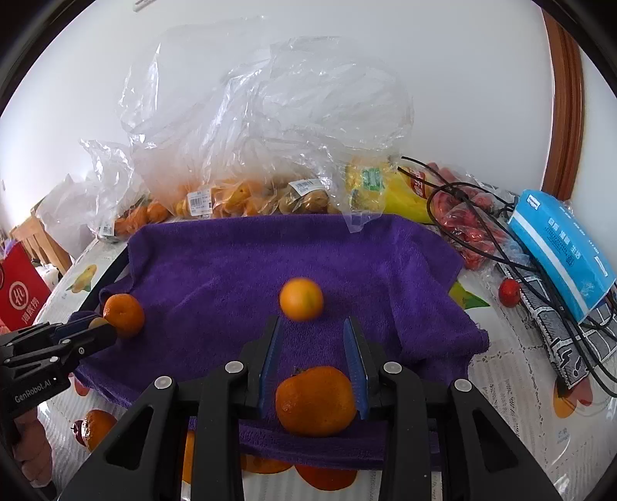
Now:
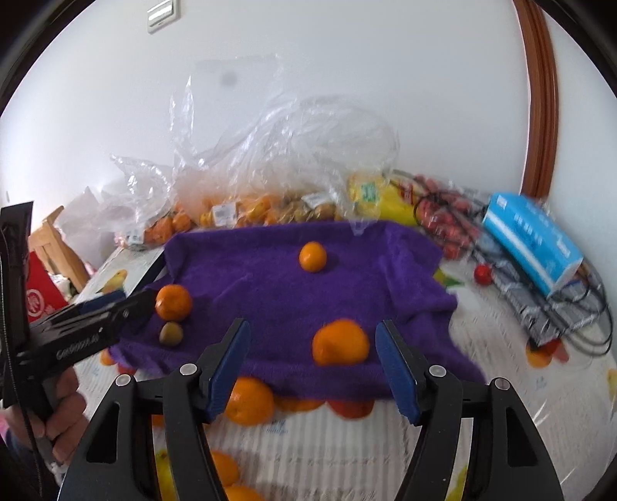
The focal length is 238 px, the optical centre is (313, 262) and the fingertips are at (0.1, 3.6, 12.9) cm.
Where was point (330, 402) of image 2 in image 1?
[298, 468]
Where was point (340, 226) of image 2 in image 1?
[333, 219]
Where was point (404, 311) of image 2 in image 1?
[413, 348]
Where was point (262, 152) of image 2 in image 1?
[240, 127]
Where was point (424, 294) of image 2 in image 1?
[441, 325]
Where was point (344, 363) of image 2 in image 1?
[321, 432]
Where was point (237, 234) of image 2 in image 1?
[209, 226]
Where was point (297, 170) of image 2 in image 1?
[283, 149]
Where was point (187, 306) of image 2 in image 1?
[136, 321]
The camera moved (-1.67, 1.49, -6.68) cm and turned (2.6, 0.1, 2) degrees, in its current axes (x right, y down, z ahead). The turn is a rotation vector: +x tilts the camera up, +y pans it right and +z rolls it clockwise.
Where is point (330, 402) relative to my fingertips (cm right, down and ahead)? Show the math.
Match in image 1: (298, 468)
Lens distortion: too large to triangulate
Depth by eye ≈ 16.3 cm
Right of the camera ≈ 1.4 cm
Down from the camera ≈ 11.0 cm
From the fingertips = (right, down, depth) - fingertips = (1.4, 11.0, 16.3) - (0.1, 3.6, 12.9) = (1.3, 7.4, 3.4) cm
Would closing now pinch that exact spot? no
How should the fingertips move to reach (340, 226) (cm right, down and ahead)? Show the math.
Match in image 1: (333, 219)
Lens distortion: small
Corrected for the turn = (333, 219) rotated by (-2.6, -0.1, -2) degrees = (331, 229)
Shift in x = 331 - 340 = -9 px, too small to triangulate
Depth by eye ≈ 30.3 cm
Right of the camera = (x - centre x) · depth / focal length = (340 - 313) · 30.3 / 238 = 3.4 cm
Down from the camera = (y - centre y) · depth / focal length = (226 - 262) · 30.3 / 238 = -4.6 cm
From the fingertips = (right, down, depth) - fingertips = (3.4, -4.6, 30.3) - (0.1, 3.6, 12.9) = (3.3, -8.2, 17.4) cm
Would closing now pinch that exact spot? no
